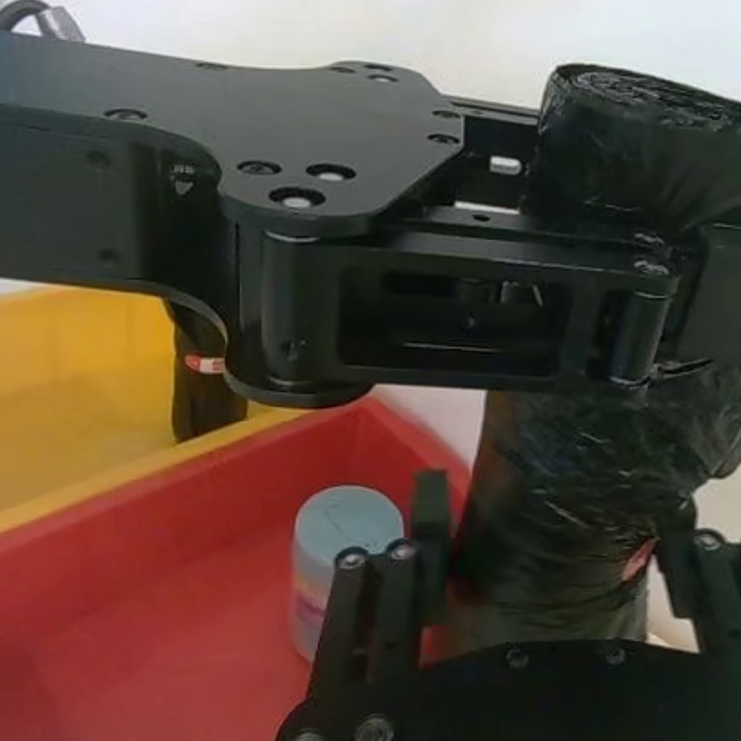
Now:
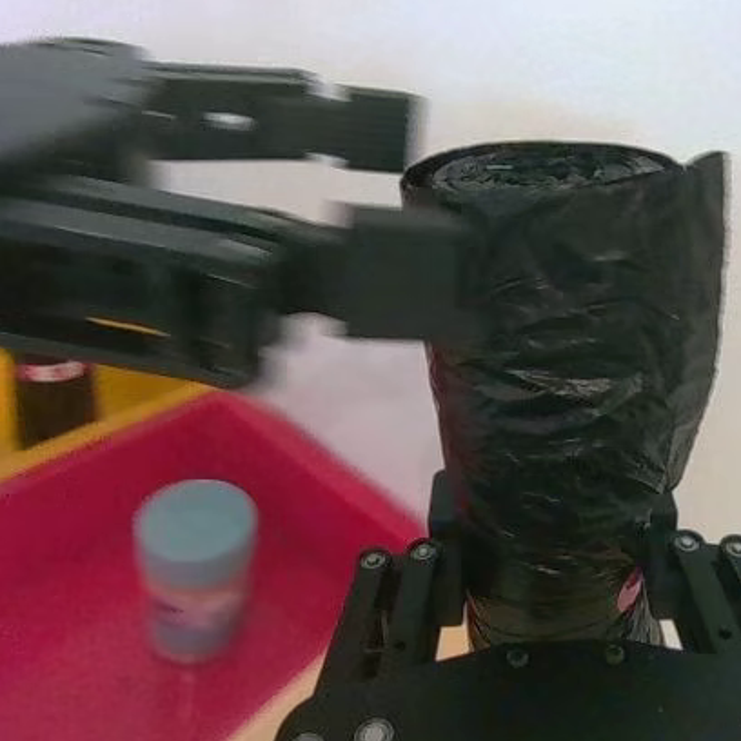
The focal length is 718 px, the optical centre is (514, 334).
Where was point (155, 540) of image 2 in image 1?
[306, 540]
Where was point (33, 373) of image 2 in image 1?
[198, 364]
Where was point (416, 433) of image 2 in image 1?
hidden
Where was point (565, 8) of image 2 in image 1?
out of view
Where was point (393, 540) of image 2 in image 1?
hidden
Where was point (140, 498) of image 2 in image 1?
[285, 494]
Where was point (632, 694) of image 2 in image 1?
on the gripper
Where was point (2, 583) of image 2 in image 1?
[161, 563]
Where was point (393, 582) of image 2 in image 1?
on the gripper
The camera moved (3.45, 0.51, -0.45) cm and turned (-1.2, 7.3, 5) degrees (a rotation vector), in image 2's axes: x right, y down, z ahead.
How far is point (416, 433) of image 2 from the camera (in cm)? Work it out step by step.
In image 1: hidden, so can't triangulate
Depth by eye ≈ 37.2 cm
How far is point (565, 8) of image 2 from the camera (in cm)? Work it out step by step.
In image 1: out of view, so can't triangulate
Depth by eye ≈ 26.0 cm
